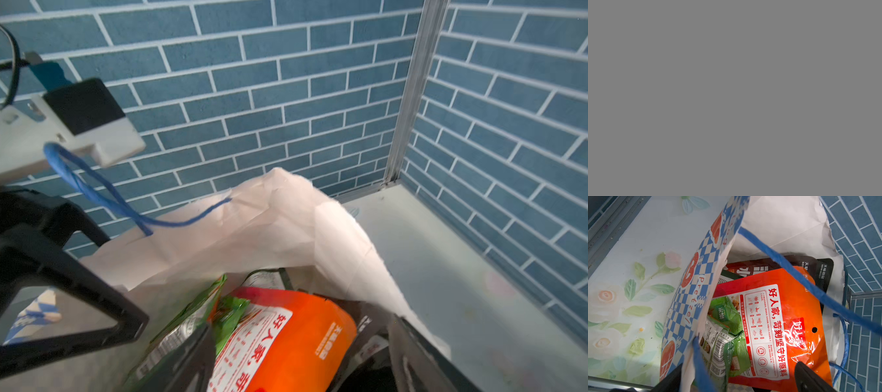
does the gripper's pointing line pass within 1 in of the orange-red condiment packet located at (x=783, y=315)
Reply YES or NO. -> NO
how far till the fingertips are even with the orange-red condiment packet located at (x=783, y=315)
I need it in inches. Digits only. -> 2.5
